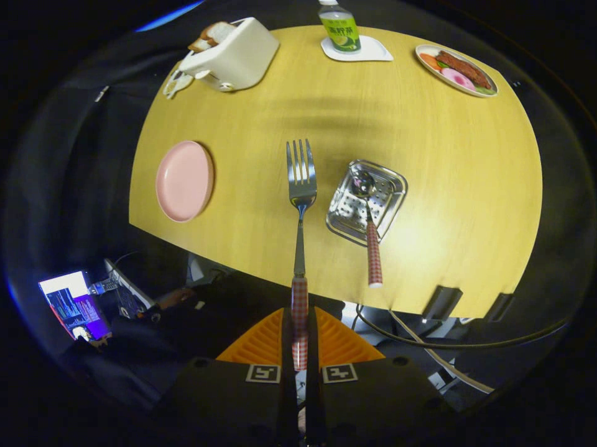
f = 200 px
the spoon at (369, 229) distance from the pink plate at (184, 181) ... 0.434 m
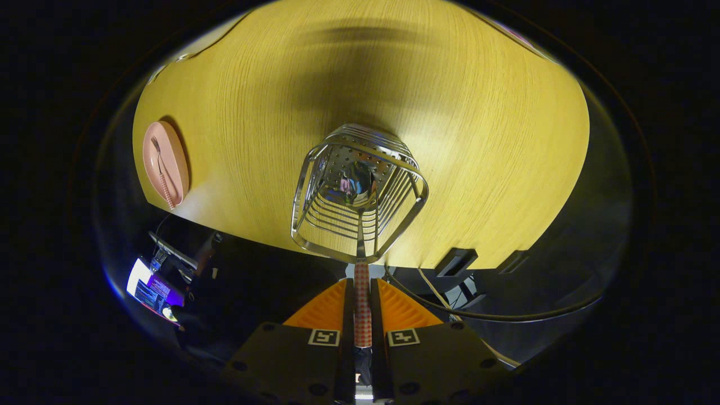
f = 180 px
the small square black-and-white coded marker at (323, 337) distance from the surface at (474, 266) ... 0.378 m
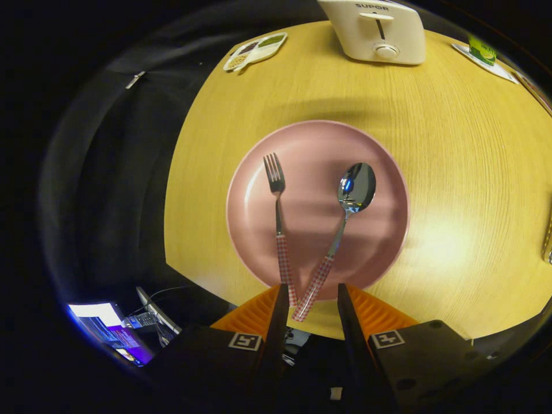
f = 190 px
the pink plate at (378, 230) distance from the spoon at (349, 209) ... 0.039 m
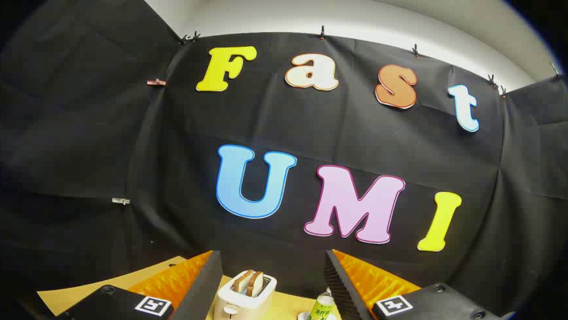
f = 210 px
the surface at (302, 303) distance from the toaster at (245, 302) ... 0.374 m
